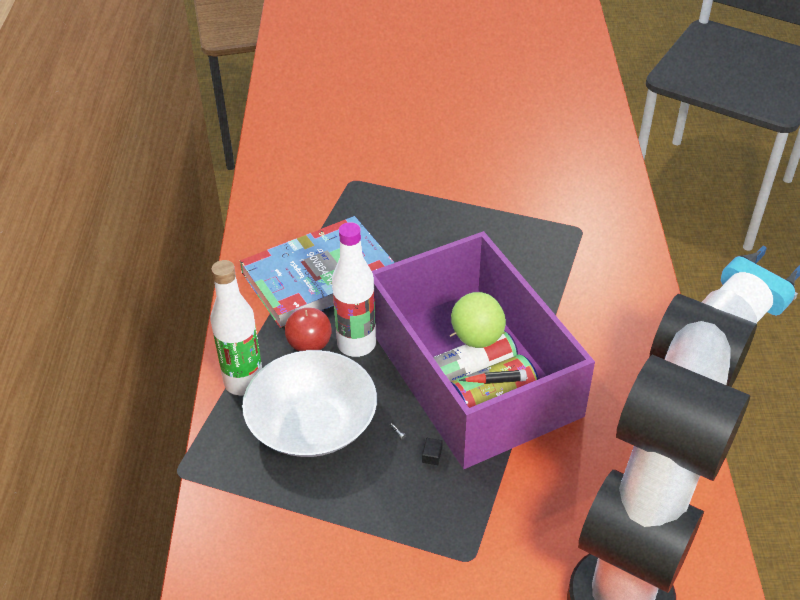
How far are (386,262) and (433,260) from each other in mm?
131

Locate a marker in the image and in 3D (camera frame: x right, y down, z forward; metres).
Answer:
[498,377], at (0.137, 0.108, 1.431)

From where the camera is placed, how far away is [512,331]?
159.4 cm

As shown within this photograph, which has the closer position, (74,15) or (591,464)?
(591,464)

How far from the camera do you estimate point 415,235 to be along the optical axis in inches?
69.35

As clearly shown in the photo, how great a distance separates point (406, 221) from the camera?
1787 millimetres

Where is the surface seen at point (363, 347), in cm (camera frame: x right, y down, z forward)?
(-5.5, 7.2, 155.9)

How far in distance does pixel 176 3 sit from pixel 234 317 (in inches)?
48.84

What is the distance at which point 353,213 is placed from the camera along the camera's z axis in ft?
5.918

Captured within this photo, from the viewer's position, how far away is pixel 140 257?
6.682ft

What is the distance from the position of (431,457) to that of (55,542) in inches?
22.93

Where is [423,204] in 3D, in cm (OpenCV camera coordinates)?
(4.1, -16.8, 181.9)

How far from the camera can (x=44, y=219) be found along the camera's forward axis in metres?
1.495

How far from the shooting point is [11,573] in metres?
1.357

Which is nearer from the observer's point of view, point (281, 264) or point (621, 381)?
point (621, 381)

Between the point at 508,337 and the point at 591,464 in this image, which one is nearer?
the point at 591,464

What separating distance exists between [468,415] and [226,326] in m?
0.355

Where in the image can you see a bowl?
(309, 403)

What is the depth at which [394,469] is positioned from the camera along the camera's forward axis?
142.3cm
